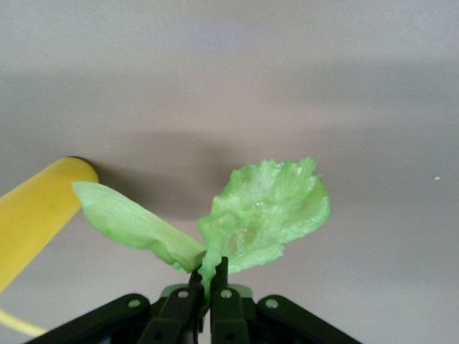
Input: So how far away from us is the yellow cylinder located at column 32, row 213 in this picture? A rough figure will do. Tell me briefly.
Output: Roughly 20 cm from the viewpoint.
